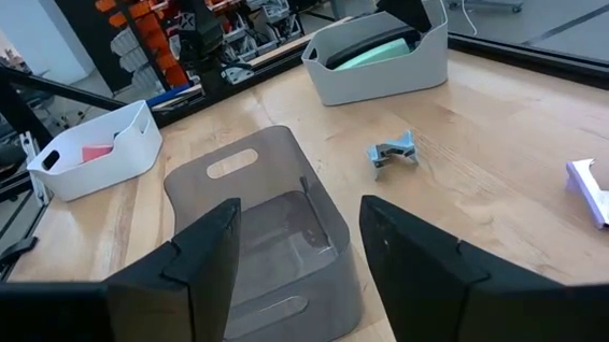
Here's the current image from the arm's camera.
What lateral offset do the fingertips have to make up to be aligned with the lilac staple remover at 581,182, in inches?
right: 8.6
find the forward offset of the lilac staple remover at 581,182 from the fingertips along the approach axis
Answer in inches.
5.2
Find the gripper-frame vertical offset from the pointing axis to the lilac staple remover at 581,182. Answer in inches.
down: 2.1
